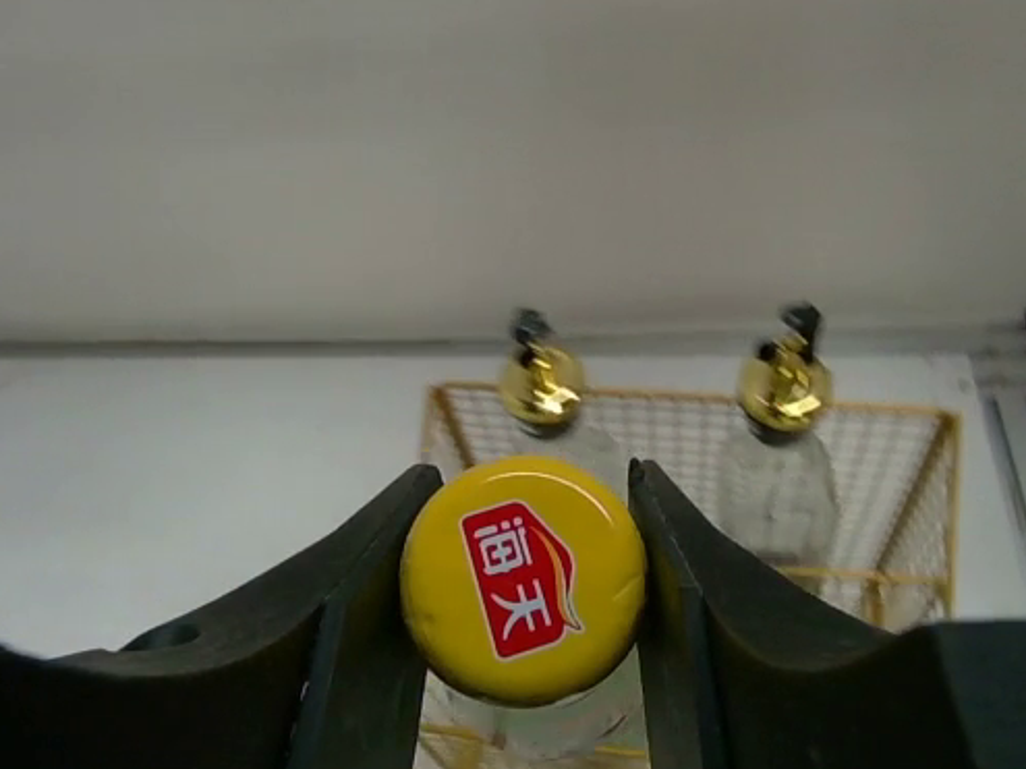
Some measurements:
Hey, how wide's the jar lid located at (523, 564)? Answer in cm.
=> ~3.2 cm.
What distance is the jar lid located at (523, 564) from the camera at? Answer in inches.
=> ~4.2 in.
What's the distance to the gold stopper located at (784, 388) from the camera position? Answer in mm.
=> ~309 mm.
